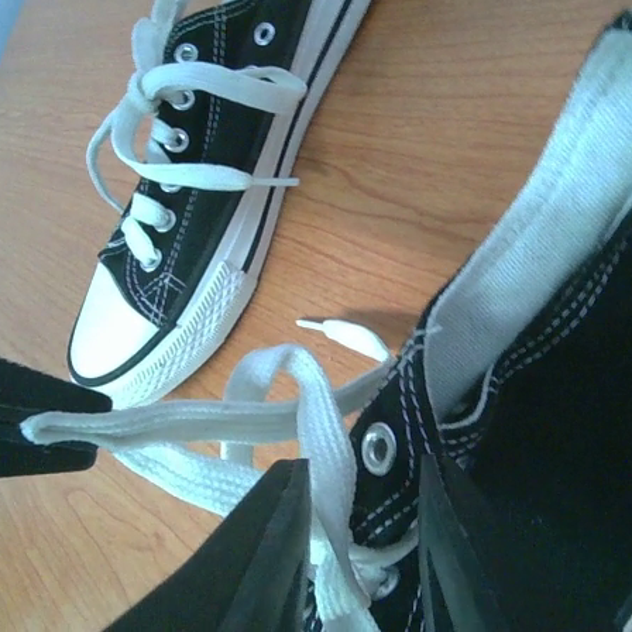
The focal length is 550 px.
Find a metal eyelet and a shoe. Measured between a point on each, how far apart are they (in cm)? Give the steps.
Metal eyelet: pixel (380, 445), depth: about 10.9 cm
Shoe: pixel (230, 81), depth: about 18.9 cm
Gap across the image: about 11.4 cm
Depth gap = 18.9 - 10.9 = 8.0 cm
Total distance = sqrt(gap across the image^2 + depth gap^2) = sqrt(11.4^2 + 8.0^2) = 13.9 cm
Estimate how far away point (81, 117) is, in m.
0.404
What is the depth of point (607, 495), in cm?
11.0
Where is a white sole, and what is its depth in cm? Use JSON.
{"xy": [189, 343], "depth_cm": 22.4}
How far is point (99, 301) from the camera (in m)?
0.239
